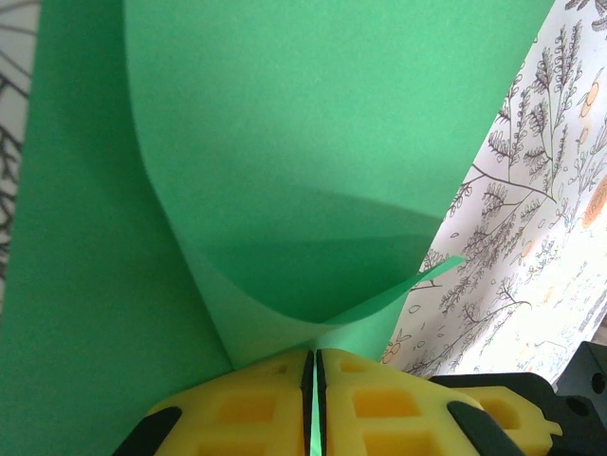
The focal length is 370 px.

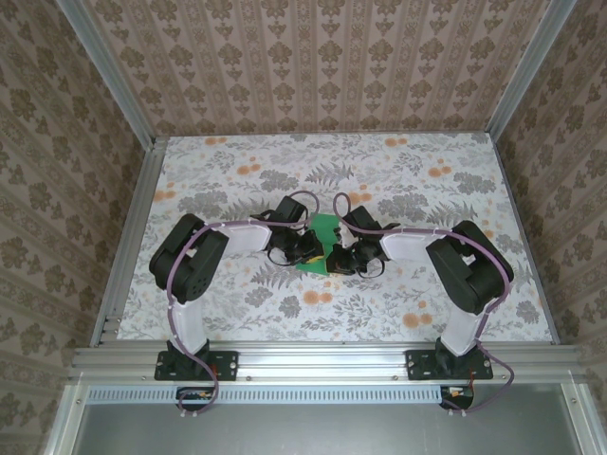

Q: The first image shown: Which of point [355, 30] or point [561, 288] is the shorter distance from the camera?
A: Point [355, 30] is closest.
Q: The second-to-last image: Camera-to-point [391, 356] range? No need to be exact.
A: Roughly 126 millimetres.
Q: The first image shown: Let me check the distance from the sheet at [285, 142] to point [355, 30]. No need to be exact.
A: Around 23 millimetres.
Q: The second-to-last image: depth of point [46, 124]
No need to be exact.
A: About 42 millimetres from the camera.
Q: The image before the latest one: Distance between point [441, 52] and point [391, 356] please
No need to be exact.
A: About 94 millimetres.
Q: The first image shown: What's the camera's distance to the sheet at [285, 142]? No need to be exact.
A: About 65 millimetres from the camera.
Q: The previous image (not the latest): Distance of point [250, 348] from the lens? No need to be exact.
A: I'd say 79 millimetres.
